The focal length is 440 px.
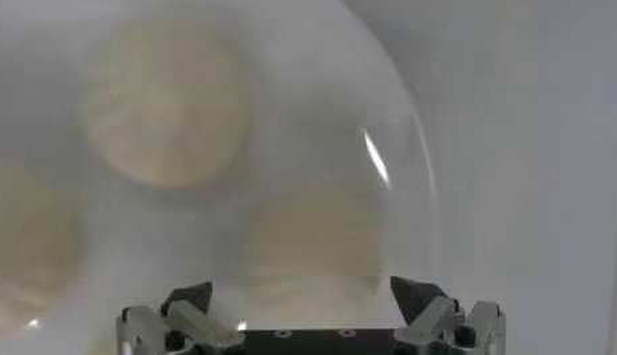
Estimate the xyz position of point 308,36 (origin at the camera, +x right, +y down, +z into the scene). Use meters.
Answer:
(0.000, -0.073, 0.231)

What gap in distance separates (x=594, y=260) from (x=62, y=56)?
377 millimetres

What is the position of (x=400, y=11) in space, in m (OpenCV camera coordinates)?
(0.056, -0.101, 0.275)

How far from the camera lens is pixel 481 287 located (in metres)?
0.300

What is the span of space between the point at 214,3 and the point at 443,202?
18.1 centimetres

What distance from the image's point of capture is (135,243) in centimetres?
21.8

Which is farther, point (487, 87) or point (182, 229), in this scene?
point (487, 87)

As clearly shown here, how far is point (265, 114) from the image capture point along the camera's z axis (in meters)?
0.239

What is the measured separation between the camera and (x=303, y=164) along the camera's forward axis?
247 mm

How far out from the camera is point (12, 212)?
7.74 inches

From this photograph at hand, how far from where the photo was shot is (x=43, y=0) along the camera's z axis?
192 millimetres

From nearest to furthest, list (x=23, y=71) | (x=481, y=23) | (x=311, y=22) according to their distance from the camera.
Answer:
(x=23, y=71) → (x=311, y=22) → (x=481, y=23)

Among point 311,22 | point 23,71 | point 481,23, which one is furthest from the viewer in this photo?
point 481,23

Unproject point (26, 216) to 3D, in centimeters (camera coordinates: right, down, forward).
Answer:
(-13.3, 1.8, 19.9)

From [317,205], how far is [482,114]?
5.22 inches

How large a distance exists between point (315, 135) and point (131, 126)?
9.7cm

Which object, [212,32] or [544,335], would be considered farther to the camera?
[544,335]

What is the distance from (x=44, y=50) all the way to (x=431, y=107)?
218 millimetres

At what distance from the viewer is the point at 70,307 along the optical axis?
0.681ft

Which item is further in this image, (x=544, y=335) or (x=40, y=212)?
(x=544, y=335)

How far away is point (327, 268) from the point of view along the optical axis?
251 mm

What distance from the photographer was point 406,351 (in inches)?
6.08

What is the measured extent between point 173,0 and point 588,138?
300 millimetres
